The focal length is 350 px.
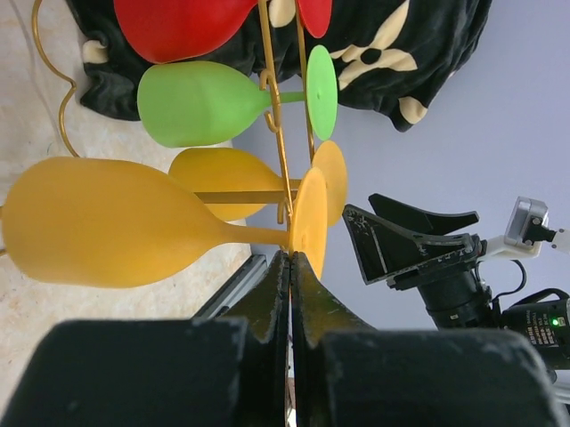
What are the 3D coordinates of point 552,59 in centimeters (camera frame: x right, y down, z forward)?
(44.8, -26.4, 58.6)

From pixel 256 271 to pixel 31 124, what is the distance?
0.623 metres

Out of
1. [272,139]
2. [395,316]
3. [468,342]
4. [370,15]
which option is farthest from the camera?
[395,316]

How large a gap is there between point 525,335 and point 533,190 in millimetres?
487

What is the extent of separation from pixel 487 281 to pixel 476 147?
0.998ft

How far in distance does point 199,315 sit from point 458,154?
61.0 centimetres

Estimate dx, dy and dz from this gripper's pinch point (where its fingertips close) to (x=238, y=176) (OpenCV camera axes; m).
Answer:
(-0.047, -0.053, 0.164)

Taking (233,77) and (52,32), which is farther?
(52,32)

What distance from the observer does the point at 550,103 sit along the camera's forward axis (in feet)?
1.999

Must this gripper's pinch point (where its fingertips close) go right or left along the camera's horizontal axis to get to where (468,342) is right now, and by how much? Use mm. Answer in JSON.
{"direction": "right", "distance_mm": 16}

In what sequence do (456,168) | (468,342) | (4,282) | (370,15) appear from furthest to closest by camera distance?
(456,168), (370,15), (4,282), (468,342)

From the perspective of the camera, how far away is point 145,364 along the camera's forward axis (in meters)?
0.032

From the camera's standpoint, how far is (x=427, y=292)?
0.342 m

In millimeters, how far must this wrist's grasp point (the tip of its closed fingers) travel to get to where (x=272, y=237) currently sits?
29

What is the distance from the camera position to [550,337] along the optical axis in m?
0.282

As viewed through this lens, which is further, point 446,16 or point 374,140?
point 374,140

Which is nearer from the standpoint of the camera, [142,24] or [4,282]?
[142,24]

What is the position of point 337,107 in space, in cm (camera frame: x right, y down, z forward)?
(10.3, -22.7, 73.8)

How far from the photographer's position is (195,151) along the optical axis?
0.334m

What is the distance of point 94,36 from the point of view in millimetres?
444

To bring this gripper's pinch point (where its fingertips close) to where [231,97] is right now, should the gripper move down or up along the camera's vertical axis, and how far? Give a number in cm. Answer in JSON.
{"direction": "up", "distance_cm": 12.0}

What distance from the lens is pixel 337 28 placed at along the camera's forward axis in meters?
0.488

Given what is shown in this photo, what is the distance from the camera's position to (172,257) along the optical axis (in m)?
0.183

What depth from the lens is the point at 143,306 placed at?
0.555 metres

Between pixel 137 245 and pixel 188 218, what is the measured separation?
29mm

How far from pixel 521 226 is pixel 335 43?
14.35 inches

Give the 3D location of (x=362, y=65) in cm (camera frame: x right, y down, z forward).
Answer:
(11.9, -24.4, 56.7)
